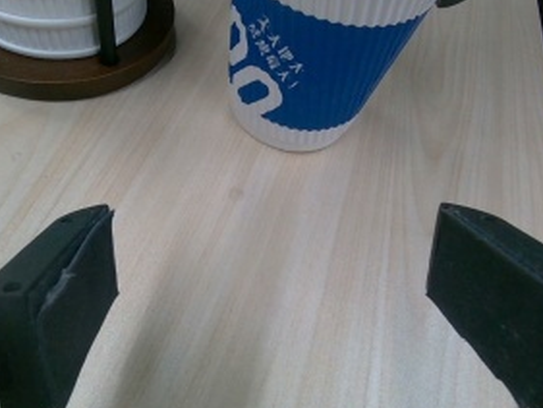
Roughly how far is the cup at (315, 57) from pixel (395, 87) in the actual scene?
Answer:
107 millimeters
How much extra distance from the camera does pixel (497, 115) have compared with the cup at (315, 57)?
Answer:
104 millimeters
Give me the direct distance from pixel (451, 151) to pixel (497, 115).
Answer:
52 millimeters
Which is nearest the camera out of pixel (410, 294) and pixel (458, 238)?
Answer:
Pixel (458, 238)
